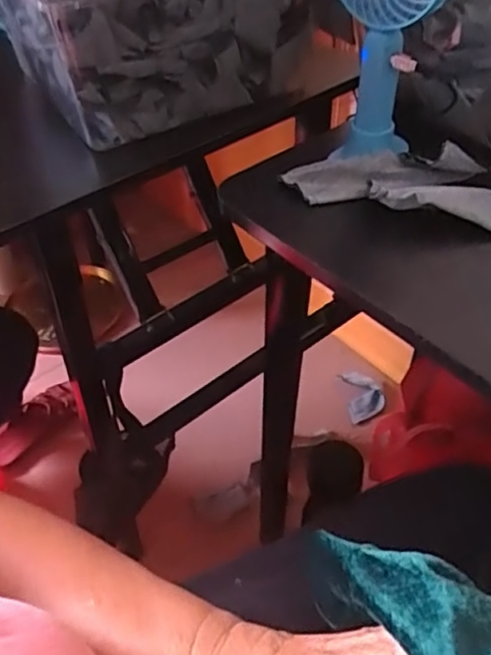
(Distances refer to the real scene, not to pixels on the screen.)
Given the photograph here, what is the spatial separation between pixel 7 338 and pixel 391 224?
1.978ft

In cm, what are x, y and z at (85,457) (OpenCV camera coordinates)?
(-23.1, 18.8, 90.0)

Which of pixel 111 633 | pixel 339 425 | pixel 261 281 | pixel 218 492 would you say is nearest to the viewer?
pixel 111 633

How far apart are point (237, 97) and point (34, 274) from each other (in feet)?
3.548

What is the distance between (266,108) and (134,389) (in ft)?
1.600

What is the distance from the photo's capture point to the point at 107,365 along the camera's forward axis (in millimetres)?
757

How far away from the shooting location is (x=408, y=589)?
219 millimetres

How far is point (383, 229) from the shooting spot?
0.505 meters

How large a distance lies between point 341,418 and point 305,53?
0.839 m

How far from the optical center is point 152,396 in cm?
95.8

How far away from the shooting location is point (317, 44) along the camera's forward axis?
0.622 metres

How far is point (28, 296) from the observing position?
157.9 cm

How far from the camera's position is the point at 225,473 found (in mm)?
1171

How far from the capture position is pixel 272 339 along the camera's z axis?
36.04 inches

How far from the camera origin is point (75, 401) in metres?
1.286

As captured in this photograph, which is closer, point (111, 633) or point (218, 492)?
point (111, 633)

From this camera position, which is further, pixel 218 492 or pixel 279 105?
pixel 218 492

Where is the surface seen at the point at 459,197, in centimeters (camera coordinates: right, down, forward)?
(16.9, -10.3, 48.6)

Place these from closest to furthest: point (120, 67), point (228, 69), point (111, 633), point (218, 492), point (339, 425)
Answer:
point (111, 633) < point (120, 67) < point (228, 69) < point (218, 492) < point (339, 425)

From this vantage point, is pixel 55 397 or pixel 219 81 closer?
pixel 219 81

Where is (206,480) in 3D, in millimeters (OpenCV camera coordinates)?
(-73, 284, 1172)

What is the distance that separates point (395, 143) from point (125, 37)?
0.260 metres

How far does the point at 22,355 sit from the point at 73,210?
0.430 metres
